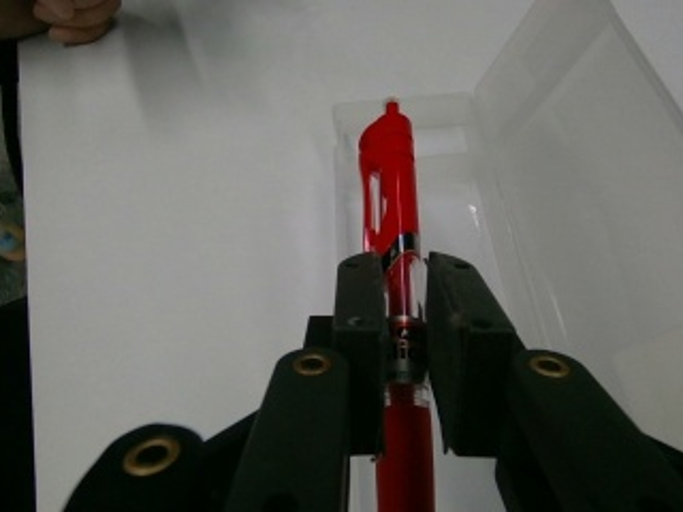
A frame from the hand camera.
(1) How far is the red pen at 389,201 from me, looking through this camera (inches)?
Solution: 4.1 in
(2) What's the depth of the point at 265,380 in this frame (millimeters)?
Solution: 184 mm
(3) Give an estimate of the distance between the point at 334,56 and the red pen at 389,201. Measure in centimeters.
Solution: 22.2 cm
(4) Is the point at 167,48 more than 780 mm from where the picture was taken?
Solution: nope
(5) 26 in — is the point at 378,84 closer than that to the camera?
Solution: yep
